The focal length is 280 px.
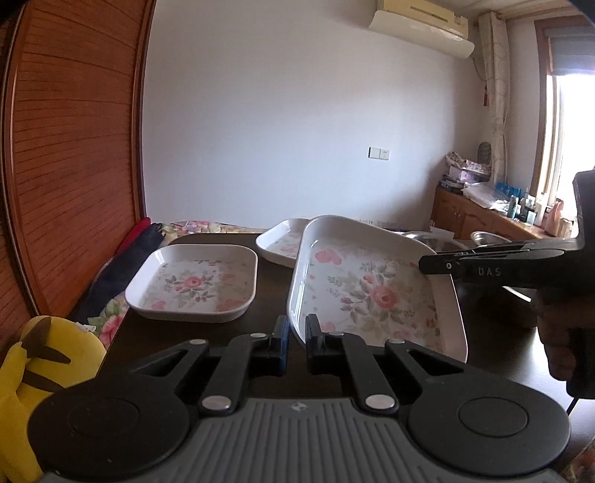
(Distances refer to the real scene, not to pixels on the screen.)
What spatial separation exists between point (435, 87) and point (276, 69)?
1233mm

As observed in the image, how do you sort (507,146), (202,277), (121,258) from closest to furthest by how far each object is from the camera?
(202,277) → (121,258) → (507,146)

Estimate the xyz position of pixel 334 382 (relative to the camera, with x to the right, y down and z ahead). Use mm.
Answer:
(27, 101, 204)

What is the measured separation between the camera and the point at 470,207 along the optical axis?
1.63 metres

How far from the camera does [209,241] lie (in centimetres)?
41.7

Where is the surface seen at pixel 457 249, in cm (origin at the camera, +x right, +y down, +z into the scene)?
(25.0, -1.2, 39.3)

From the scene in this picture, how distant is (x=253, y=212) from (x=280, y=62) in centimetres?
113.9

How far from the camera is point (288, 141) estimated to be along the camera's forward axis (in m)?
1.84

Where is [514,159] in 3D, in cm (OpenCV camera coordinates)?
(157.6, -71.5, 150.1)

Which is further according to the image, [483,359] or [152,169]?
[152,169]

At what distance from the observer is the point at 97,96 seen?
0.59 m

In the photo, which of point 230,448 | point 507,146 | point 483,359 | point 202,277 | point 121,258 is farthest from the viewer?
point 507,146

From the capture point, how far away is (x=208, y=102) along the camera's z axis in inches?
65.74

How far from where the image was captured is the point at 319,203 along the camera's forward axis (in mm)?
2054

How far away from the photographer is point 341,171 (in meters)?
1.96

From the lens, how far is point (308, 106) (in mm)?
1745

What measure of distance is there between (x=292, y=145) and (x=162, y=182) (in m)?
1.02

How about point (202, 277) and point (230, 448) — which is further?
point (202, 277)

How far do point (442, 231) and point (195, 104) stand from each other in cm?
205.8

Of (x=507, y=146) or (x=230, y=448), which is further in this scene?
(x=507, y=146)

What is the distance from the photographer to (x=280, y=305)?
11.35 inches

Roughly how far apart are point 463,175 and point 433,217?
46.8 centimetres

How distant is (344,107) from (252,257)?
5.952 feet
